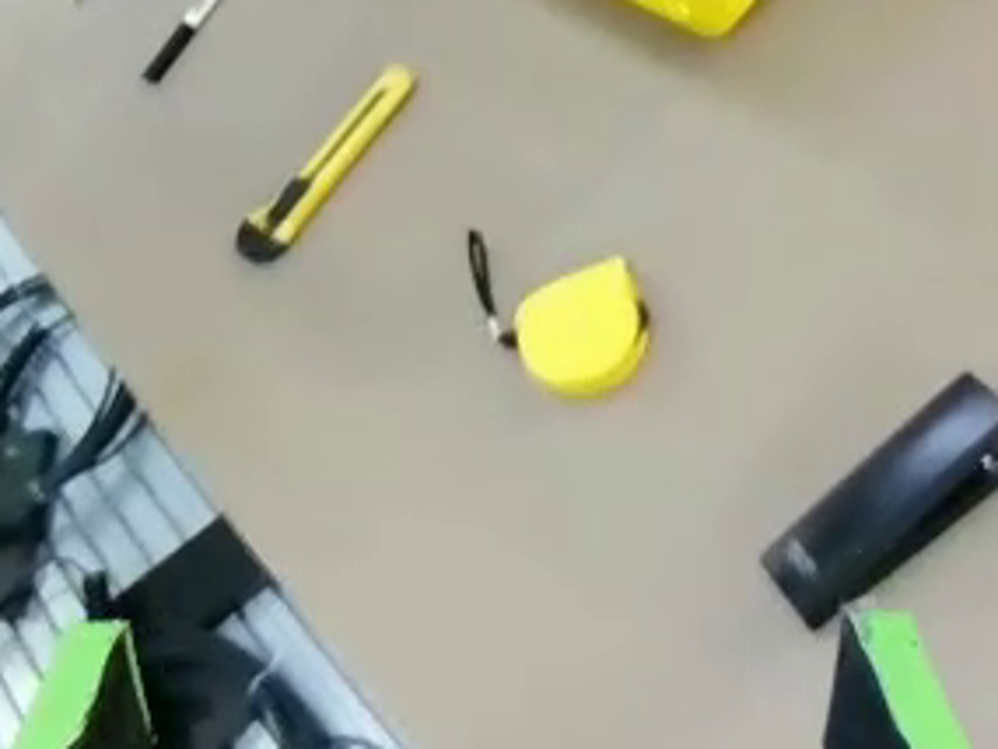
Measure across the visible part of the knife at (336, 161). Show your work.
Real span ≈ 14.5 cm
Edges: (245, 258), (415, 78)
Apparent span = √((415 − 245)² + (258 − 78)²) = 248 px
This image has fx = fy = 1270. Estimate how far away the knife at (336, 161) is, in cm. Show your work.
Distance from the camera = focal length × real span / apparent span = 1270 × 14.5 / 248 = 74.3 cm
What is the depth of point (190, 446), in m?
0.68
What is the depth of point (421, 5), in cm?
78.4
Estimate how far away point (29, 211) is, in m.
0.85
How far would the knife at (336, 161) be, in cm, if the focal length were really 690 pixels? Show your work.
Distance from the camera = focal length × real span / apparent span = 690 × 14.5 / 248 = 40.3 cm
